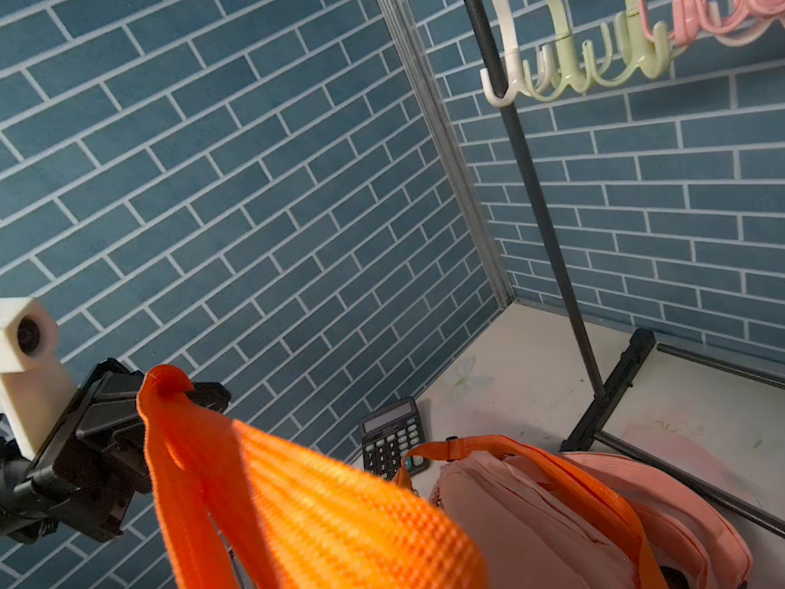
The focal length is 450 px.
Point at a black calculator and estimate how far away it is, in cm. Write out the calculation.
Position in the image: (394, 427)
Endpoints: (363, 449), (423, 431)
Size in the image = √((423 - 363)² + (449 - 431)²) = 63 px
Actual size ≈ 11.4 cm
Distance = focal length × actual size / size in the image = 450 × 11.4 / 63 = 81.4 cm
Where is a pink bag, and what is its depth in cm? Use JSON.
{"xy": [561, 576], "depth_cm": 40.7}
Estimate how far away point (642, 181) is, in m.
0.636
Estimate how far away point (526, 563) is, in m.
0.430
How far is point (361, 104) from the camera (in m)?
0.781
